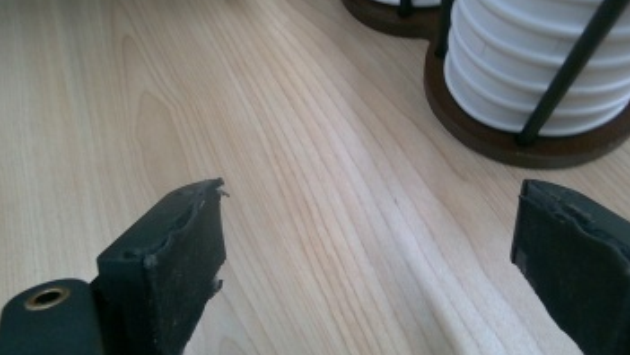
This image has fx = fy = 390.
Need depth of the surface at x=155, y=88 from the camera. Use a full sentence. The distance from the camera to the surface at x=155, y=88 is 24.4 centimeters.
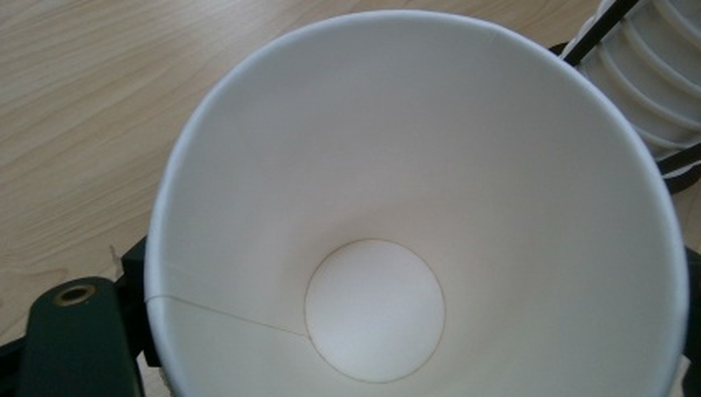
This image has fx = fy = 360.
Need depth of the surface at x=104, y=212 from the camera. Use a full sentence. The distance from the camera to the surface at x=104, y=212 is 16.7 centimeters.
